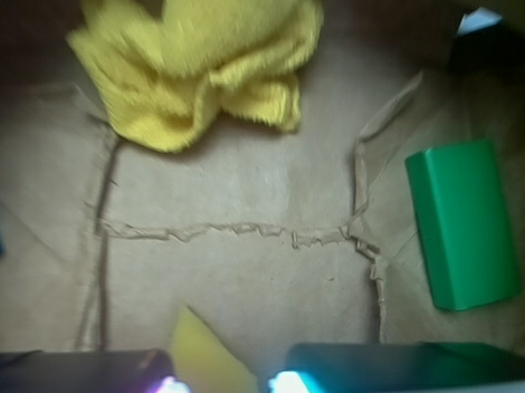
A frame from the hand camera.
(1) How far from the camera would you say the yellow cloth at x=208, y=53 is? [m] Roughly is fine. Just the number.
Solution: 0.11
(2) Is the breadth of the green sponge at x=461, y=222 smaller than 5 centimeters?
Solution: yes
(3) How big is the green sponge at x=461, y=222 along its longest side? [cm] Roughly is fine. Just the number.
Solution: 6
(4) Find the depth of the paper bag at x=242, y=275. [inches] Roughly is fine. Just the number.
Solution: 6
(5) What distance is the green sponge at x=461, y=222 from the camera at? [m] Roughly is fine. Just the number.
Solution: 0.13
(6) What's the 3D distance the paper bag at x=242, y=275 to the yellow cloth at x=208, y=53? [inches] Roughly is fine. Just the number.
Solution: 3
